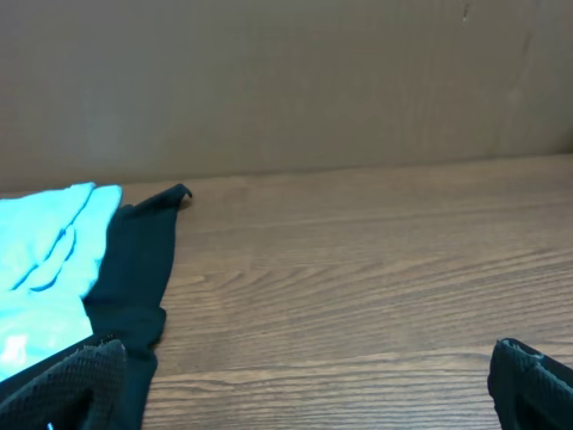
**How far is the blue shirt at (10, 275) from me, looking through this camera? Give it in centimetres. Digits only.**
38.8

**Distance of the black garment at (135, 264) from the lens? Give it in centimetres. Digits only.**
41.1

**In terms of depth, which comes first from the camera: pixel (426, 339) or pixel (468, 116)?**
pixel (426, 339)

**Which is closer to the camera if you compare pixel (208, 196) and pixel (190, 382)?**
pixel (190, 382)

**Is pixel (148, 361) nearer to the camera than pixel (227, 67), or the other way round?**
pixel (148, 361)

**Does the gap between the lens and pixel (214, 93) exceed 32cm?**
yes

